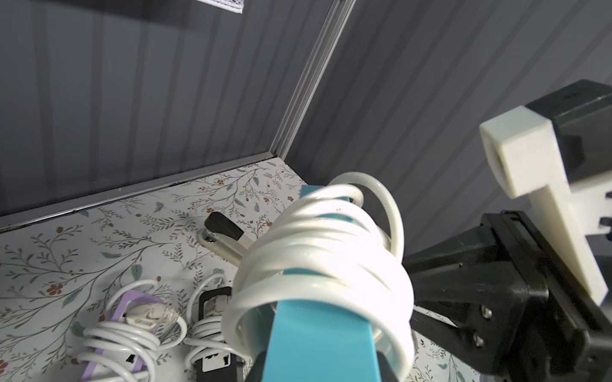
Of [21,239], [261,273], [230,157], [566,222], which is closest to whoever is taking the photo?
[261,273]

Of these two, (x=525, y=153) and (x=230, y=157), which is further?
(x=230, y=157)

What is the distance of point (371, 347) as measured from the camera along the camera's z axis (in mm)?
73

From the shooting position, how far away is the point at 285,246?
9.4cm

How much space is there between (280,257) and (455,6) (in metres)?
0.658

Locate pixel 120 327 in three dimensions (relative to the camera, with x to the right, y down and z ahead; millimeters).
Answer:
(-199, 138, 311)

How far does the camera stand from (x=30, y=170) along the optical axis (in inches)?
16.47

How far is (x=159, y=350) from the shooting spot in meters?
0.371

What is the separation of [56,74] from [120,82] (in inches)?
2.91

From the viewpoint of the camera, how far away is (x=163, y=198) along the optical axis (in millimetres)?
549

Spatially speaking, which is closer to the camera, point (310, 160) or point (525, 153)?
point (525, 153)

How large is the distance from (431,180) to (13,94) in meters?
0.705

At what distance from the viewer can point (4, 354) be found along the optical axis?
309 mm

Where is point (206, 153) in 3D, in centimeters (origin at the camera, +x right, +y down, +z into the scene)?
(-22.6, -7.8, 67.4)

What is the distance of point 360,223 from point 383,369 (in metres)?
0.056

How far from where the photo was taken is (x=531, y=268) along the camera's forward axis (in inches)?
5.47

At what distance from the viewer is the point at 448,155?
62.3cm
